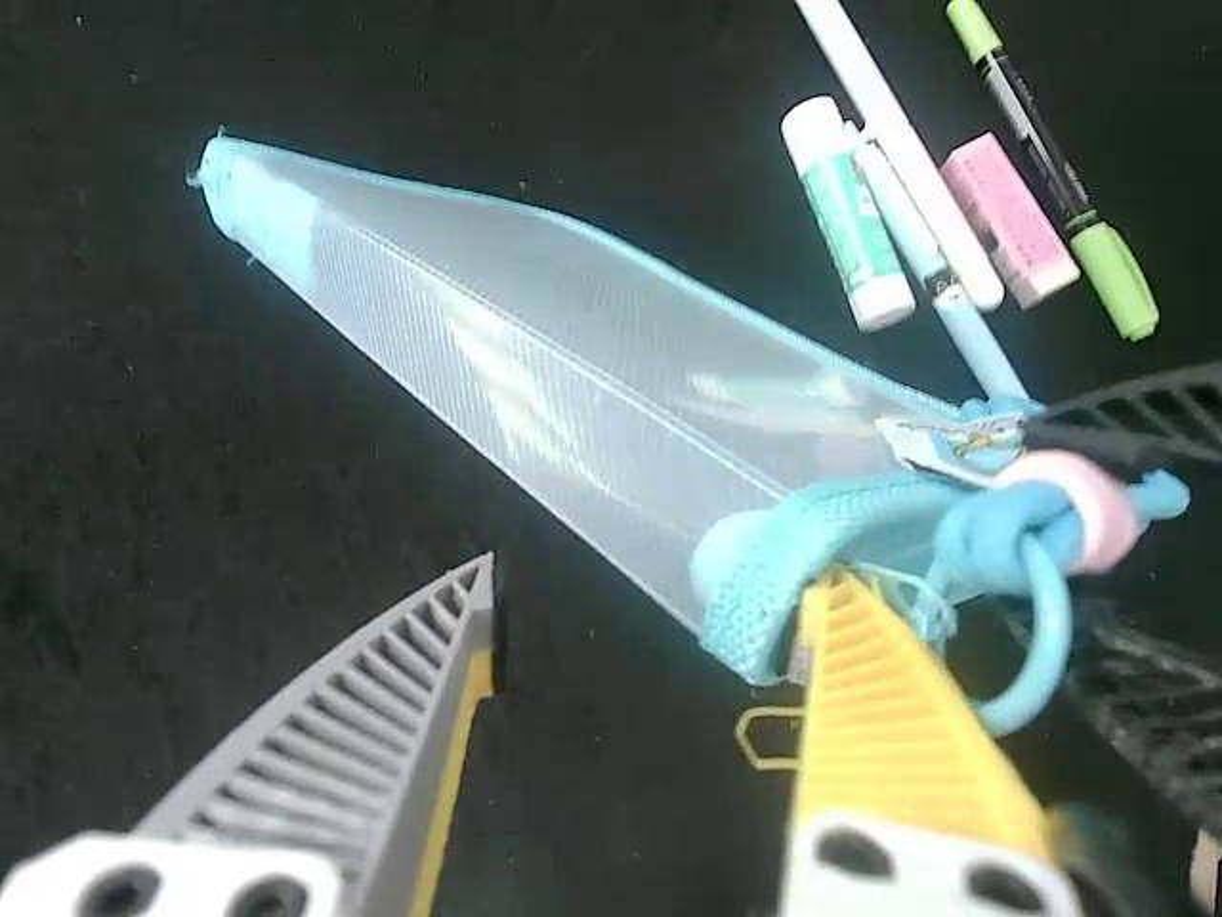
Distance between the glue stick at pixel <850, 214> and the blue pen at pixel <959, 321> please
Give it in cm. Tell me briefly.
They're about 4.6 cm apart.

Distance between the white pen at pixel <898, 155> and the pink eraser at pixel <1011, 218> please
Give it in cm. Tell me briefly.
They're about 3.9 cm apart.

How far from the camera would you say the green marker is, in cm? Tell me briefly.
Approximately 27.0 cm.

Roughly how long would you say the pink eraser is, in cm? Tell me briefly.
Approximately 5.2 cm.

